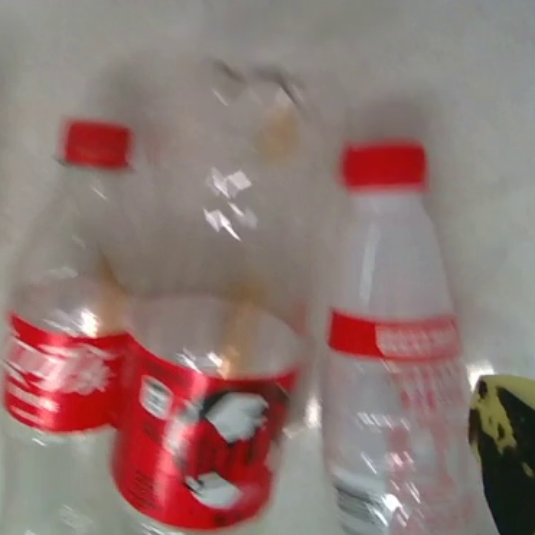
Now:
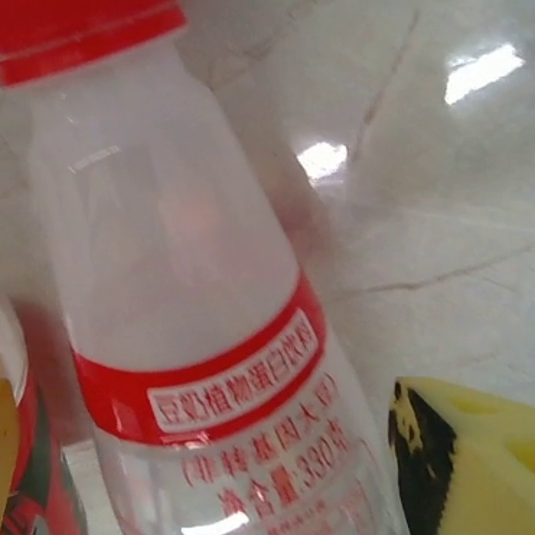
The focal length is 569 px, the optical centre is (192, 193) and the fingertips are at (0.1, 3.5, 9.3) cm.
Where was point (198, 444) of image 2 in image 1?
[394, 362]
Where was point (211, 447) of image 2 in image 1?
[401, 365]
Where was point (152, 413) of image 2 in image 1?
[377, 340]
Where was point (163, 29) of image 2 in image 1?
[416, 189]
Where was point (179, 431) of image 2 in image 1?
[386, 351]
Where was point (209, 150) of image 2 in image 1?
[425, 241]
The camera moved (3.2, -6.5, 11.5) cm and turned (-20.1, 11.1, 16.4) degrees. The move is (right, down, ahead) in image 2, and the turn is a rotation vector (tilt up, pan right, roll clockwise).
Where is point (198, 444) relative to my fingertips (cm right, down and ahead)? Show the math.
In image 1: (394, 362)
Lens distortion: small
Without the rotation = (394, 362) rotated by (20.1, -11.1, -16.4) degrees = (282, 113)
Disparity in y = 113 - 444 = -331 px
Pixels from centre = 113 - 193 = -80 px
Depth = (focal length * move down - pixels from centre * move ahead) / disparity = (569 * (-6.5) - (-80) * 11.5) / (-331) = (-3698.5 - (-920)) / (-331) = -2778.5 / (-331) = 8.4 cm
Right of the camera = (x - centre x) * depth / focal length = (198 - 192) * 8.4 / 569 = 0.1 cm
Down from the camera = (y - centre y) * depth / focal length = (444 - 193) * 8.4 / 569 = 3.7 cm
Offset = (right, down, depth) - fingertips = (0.1, 3.7, 8.4) - (0.1, 3.5, 9.3) = (0.0, 0.2, -0.9) cm
Between the fingers? yes
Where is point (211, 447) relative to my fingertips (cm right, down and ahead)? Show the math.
In image 1: (401, 365)
Lens distortion: small
Without the rotation = (401, 365) rotated by (20.1, -11.1, -16.4) degrees = (289, 114)
Disparity in y = 114 - 447 = -333 px
Pixels from centre = 114 - 193 = -79 px
Depth = (focal length * move down - pixels from centre * move ahead) / disparity = (569 * (-6.5) - (-79) * 11.5) / (-333) = (-3698.5 - (-908.5)) / (-333) = -2790 / (-333) = 8.4 cm
Right of the camera = (x - centre x) * depth / focal length = (211 - 192) * 8.4 / 569 = 0.3 cm
Down from the camera = (y - centre y) * depth / focal length = (447 - 193) * 8.4 / 569 = 3.7 cm
Offset = (right, down, depth) - fingertips = (0.3, 3.7, 8.4) - (0.1, 3.5, 9.3) = (0.2, 0.2, -0.9) cm
Between the fingers? yes
